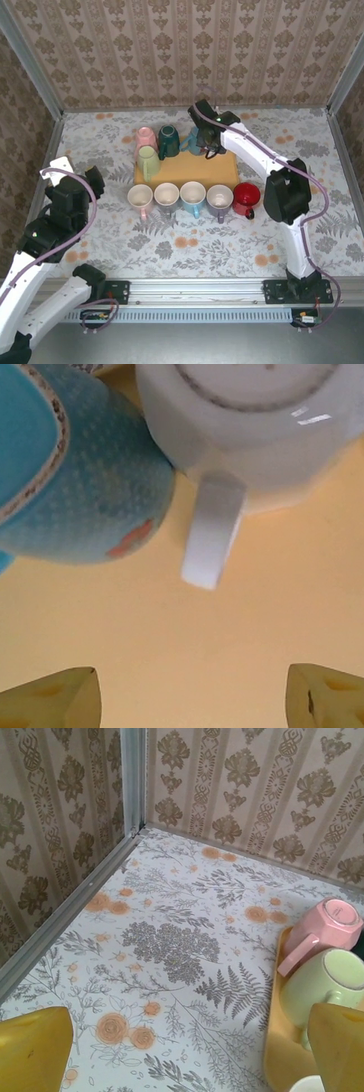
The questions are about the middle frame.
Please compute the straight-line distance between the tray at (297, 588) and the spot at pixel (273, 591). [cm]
1.1 centimetres
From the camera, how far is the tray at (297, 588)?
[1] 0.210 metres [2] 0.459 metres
[1] 0.210 metres
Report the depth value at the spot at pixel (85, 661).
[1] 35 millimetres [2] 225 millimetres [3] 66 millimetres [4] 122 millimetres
[2] 225 millimetres
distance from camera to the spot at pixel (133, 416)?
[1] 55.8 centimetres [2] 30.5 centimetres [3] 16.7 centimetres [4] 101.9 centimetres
[3] 16.7 centimetres
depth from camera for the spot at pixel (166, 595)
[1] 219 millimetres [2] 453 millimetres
[1] 219 millimetres
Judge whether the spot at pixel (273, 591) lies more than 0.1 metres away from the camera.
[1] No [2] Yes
[2] Yes
